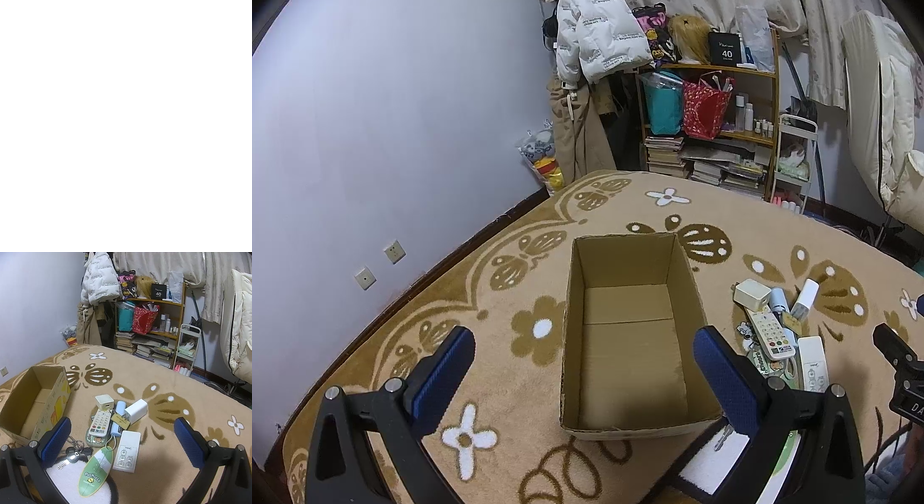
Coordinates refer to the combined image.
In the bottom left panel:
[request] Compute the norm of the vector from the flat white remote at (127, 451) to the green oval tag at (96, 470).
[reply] Close to 0.086 m.
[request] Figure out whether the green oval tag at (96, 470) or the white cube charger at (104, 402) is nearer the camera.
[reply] The green oval tag is closest.
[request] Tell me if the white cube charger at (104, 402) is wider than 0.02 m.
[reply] Yes
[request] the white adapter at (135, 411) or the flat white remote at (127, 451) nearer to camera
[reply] That would be the flat white remote.
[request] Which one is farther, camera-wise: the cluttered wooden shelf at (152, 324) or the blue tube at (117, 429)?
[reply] That would be the cluttered wooden shelf.
